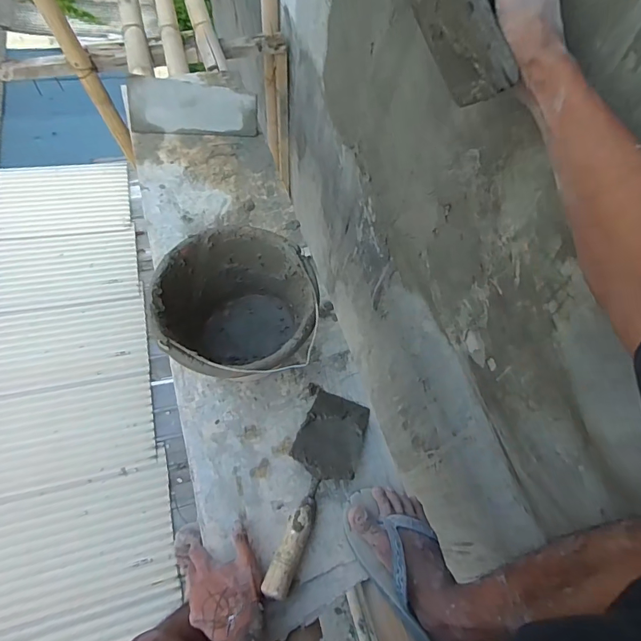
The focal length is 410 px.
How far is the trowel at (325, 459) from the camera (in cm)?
59.2
